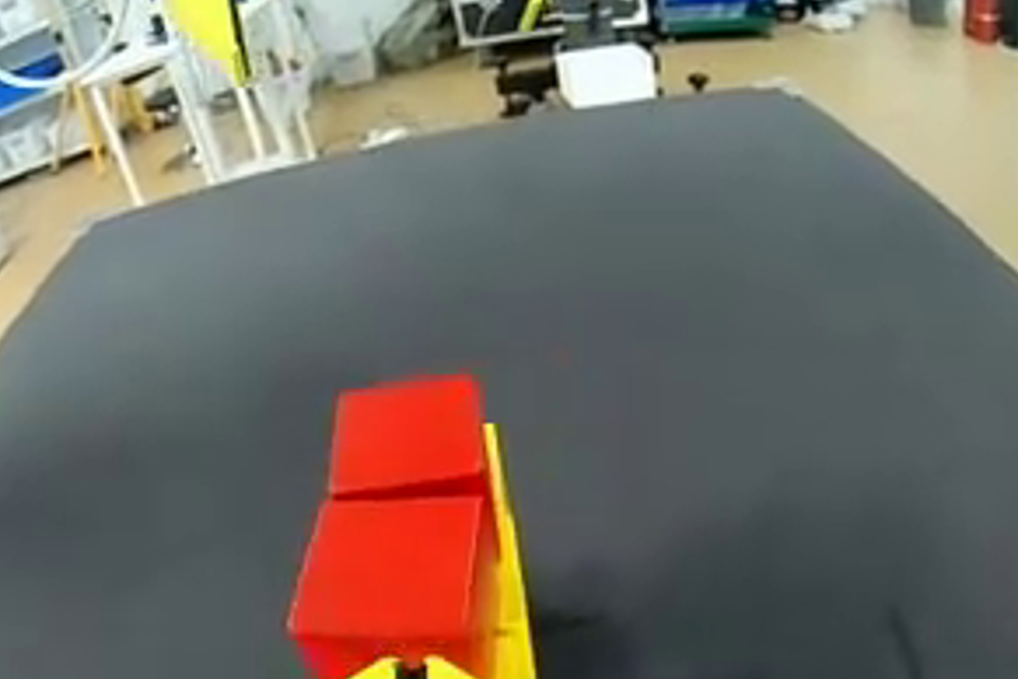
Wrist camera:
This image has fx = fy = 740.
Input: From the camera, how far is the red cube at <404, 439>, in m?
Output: Around 0.146 m.
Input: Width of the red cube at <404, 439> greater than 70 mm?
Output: no
